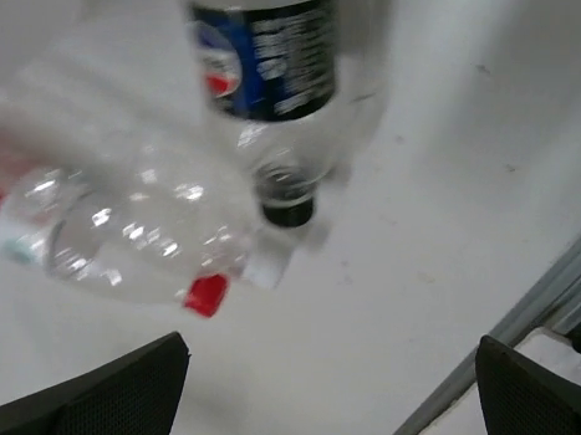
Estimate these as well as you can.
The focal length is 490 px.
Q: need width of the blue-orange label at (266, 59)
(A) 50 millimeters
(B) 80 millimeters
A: (A)
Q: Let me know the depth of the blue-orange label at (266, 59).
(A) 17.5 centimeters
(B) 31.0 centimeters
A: (A)
